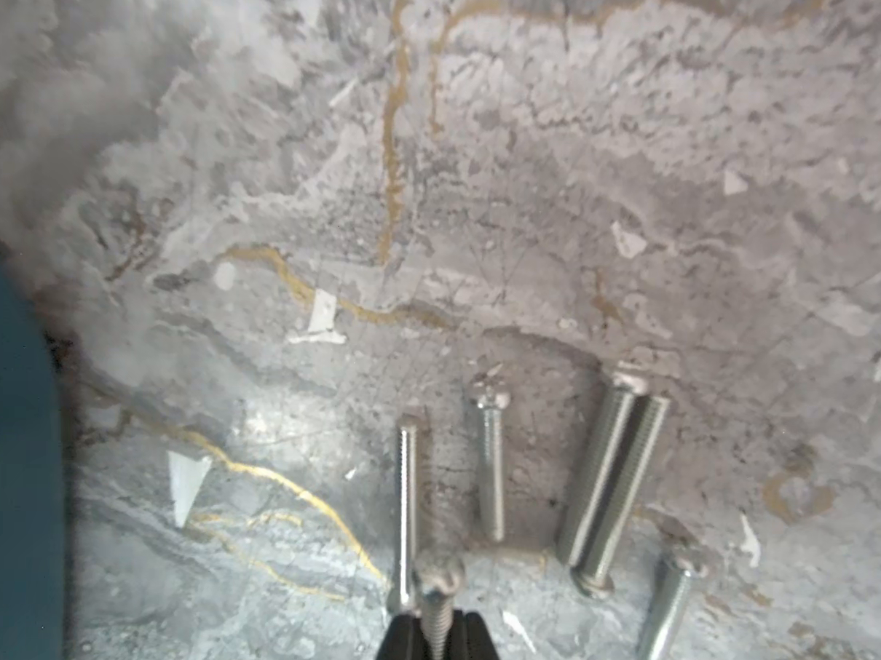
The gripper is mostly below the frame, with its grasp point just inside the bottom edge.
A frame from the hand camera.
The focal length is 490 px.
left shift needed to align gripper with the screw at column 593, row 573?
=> No
